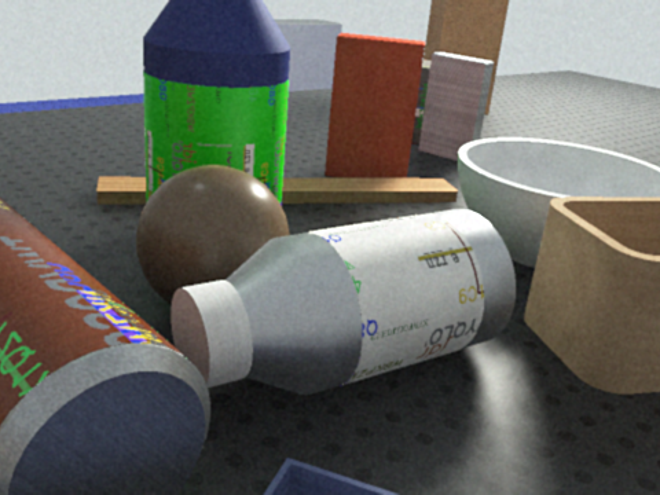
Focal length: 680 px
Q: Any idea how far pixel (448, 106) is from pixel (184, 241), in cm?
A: 30.9 cm
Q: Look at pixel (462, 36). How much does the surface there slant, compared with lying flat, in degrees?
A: 90°
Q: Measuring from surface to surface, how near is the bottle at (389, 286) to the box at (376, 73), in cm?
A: 16.1 cm
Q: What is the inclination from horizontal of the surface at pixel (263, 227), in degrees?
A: 62°
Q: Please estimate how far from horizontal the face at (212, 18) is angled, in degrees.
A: 55°
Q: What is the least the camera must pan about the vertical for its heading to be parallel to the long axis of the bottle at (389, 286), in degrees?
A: 56°
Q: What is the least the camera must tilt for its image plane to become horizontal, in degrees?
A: 67°
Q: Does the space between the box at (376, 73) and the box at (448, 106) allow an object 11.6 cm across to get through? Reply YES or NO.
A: NO
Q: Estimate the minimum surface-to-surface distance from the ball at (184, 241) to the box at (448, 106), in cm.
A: 25.1 cm
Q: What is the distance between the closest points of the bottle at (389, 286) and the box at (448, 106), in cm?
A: 23.2 cm
